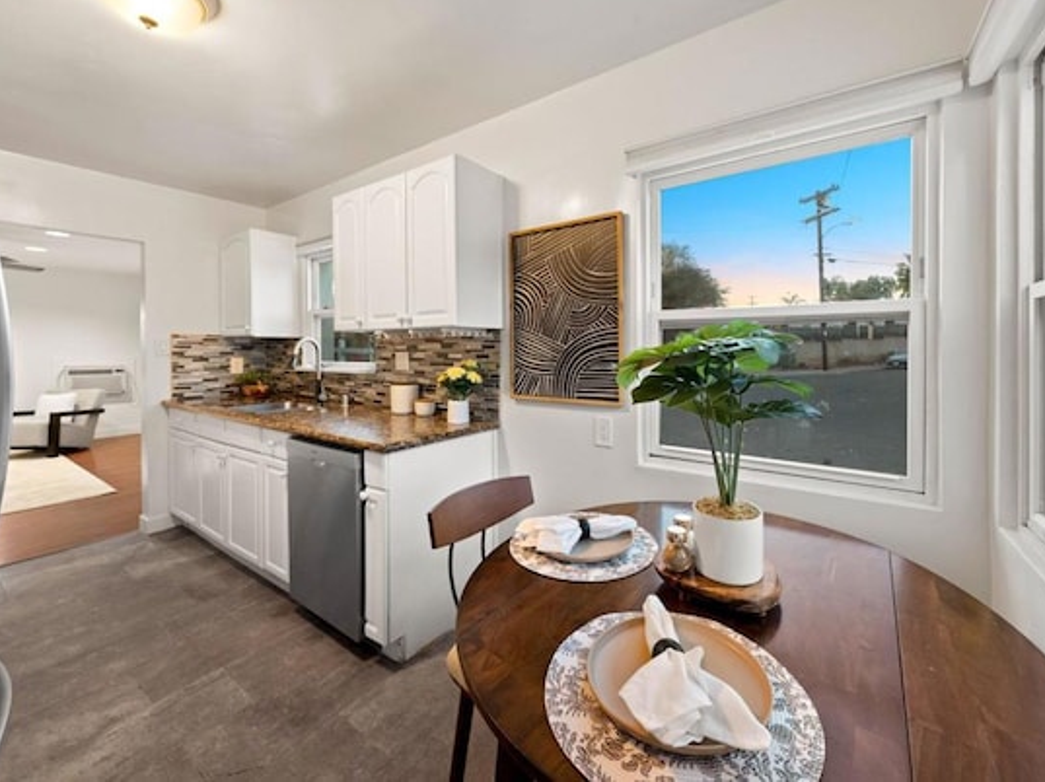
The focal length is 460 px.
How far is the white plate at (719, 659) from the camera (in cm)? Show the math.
Endpoints: (589, 685), (771, 685)
Physical size ≈ 28.6 cm
Apparent size = 771 − 589 = 182 px
Distance = focal length × physical size ÷ apparent size = 460 × 28.6 ÷ 182 = 72.3 cm
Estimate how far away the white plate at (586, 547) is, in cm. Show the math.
Endpoints: (539, 552), (633, 537)
Physical size ≈ 23.8 cm
Apparent size = √((633 − 539)² + (552 − 537)²) = 95 px
Distance = focal length × physical size ÷ apparent size = 460 × 23.8 ÷ 95 = 115.2 cm
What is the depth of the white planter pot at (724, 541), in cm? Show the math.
Endpoints: (740, 501), (739, 586)
Physical size ≈ 17.4 cm
Apparent size = √((740 − 739)² + (586 − 501)²) = 85 px
Distance = focal length × physical size ÷ apparent size = 460 × 17.4 ÷ 85 = 94.2 cm
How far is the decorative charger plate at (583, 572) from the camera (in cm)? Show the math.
Endpoints: (509, 553), (658, 551)
Physical size ≈ 35.1 cm
Apparent size = √((658 − 509)² + (553 − 551)²) = 149 px
Distance = focal length × physical size ÷ apparent size = 460 × 35.1 ÷ 149 = 108.4 cm
